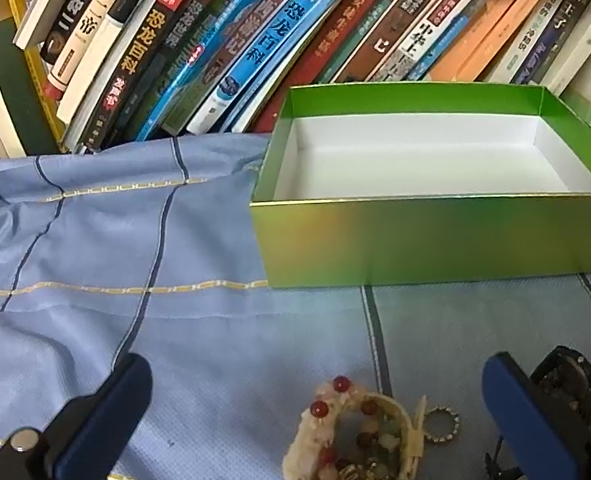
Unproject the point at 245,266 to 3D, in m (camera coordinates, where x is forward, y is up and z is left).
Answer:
(0.308, -0.020, 0.038)

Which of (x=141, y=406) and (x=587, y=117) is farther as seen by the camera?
(x=587, y=117)

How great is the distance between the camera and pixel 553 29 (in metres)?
0.313

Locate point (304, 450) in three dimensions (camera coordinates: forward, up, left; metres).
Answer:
(0.157, -0.090, -0.003)

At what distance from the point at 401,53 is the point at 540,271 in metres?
0.242

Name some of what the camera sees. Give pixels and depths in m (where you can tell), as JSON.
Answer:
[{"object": "blue cloth", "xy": [52, 296], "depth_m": 0.304}, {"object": "small ring", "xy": [442, 424]}, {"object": "empty green box", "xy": [454, 236], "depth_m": 0.235}]

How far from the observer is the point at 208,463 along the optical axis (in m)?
0.191

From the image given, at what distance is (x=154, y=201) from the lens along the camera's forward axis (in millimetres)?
385

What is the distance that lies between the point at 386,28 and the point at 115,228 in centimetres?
32.5

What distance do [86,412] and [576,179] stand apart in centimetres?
39.6

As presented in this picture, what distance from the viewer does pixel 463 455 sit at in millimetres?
176

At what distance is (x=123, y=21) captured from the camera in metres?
0.327

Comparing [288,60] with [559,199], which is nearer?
[559,199]

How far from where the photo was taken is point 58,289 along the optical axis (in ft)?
1.018

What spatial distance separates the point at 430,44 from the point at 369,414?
333 mm

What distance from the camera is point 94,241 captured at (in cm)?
35.9

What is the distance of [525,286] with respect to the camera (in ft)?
0.825
